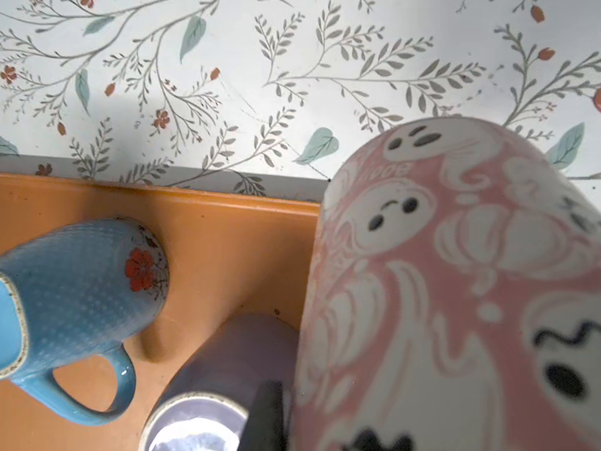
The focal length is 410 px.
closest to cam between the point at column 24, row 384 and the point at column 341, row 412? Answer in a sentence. Comparing the point at column 24, row 384 and the point at column 341, row 412, the smaller distance from the camera belongs to the point at column 341, row 412.
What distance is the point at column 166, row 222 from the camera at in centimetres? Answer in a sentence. Measured from the camera, the point at column 166, row 222 is 29.7 cm away.
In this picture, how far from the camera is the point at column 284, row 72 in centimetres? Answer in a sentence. The point at column 284, row 72 sits 26.9 cm from the camera.
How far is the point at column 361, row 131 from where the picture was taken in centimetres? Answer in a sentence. The distance from the camera to the point at column 361, row 131 is 26.3 cm.
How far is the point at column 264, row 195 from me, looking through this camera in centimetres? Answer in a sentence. The distance between the lens and the point at column 264, row 195 is 28.2 cm.
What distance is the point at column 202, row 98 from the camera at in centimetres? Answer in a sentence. The range from the camera to the point at column 202, row 98 is 28.4 cm.
